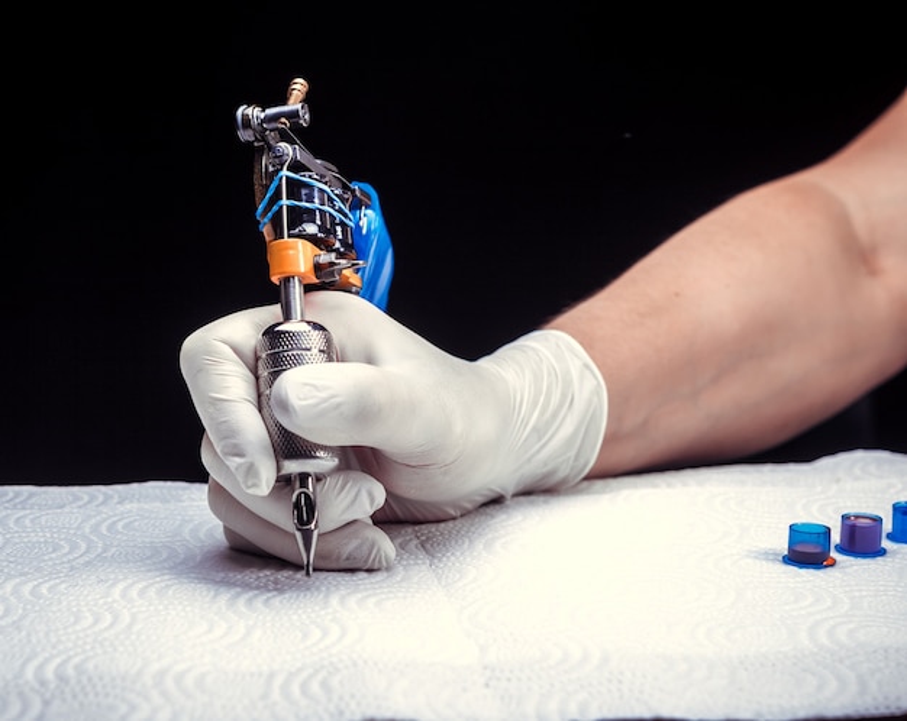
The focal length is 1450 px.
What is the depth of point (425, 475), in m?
0.541
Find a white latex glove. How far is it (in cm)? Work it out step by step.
Location: (390, 424)
Edge pixels: (207, 433), (604, 419)
Size in pixels = √((604 - 207)² + (433 - 419)²) = 397 px
True size ≈ 14.3 cm
Depth = focal length × true size / size in pixels = 1450 × 14.3 / 397 = 52.2 cm
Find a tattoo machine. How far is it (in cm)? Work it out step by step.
Location: (300, 265)
Edge pixels: (300, 78), (309, 574)
Size in pixels = √((309 - 300)² + (574 - 78)²) = 496 px
True size ≈ 17.1 cm
Depth = focal length × true size / size in pixels = 1450 × 17.1 / 496 = 50.0 cm
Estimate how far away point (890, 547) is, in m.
0.556
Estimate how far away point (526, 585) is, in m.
0.512
